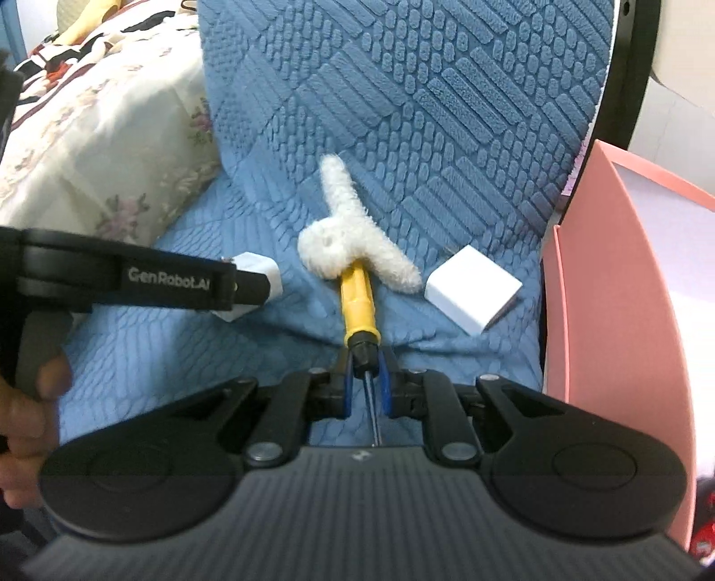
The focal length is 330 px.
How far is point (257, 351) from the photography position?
20.4 cm

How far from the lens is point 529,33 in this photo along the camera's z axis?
14.4 cm

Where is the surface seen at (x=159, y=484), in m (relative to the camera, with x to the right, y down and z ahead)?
(-0.036, 0.035, 0.042)

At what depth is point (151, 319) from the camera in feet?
0.699

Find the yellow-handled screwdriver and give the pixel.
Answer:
(358,305)

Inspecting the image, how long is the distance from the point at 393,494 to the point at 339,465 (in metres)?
0.012

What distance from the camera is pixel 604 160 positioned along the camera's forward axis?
164mm

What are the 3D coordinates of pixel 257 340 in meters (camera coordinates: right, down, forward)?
(-0.070, 0.036, 0.208)

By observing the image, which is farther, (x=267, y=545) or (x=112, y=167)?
(x=112, y=167)

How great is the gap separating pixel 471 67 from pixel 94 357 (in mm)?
346

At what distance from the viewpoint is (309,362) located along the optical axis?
202 millimetres

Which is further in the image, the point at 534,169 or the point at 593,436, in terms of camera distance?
the point at 534,169

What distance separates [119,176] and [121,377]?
17.7 centimetres

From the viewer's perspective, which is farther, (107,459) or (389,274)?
(389,274)

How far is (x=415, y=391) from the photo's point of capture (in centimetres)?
9.6

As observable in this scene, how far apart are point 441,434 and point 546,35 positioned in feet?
0.750

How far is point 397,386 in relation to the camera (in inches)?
3.90

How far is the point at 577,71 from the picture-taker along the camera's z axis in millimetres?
149
